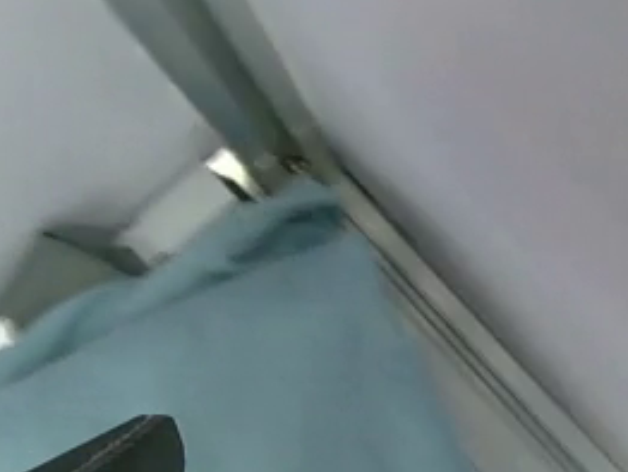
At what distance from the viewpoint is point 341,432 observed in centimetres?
28.3

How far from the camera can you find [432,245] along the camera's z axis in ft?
0.907

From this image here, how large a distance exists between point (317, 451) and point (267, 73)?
0.112 meters

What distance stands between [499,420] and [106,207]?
0.150 meters

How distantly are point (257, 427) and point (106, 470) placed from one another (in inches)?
6.36

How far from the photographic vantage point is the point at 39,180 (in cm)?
29.9

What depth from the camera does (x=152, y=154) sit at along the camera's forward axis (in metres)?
0.328

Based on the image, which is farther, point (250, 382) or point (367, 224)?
point (367, 224)

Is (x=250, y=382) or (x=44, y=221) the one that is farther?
(x=44, y=221)

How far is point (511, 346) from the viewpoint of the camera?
10.97 inches

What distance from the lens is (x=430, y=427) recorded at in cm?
27.5

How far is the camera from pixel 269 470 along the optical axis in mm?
279

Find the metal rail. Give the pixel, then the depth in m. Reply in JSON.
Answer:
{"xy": [528, 470], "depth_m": 0.287}

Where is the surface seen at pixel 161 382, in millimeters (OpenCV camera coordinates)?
(-45, 44, 289)

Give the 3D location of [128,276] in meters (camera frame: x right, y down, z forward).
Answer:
(-0.060, 0.014, 0.321)

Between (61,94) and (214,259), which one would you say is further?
(214,259)

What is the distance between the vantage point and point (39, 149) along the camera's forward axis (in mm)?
288

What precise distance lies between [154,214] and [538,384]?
0.488 feet
